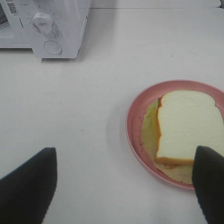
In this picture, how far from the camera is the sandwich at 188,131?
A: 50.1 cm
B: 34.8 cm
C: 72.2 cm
B
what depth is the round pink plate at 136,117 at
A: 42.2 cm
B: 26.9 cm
A
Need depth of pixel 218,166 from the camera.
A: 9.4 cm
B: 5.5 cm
A
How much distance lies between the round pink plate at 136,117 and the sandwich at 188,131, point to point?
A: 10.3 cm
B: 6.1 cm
A
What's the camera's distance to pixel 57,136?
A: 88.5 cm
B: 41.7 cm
B
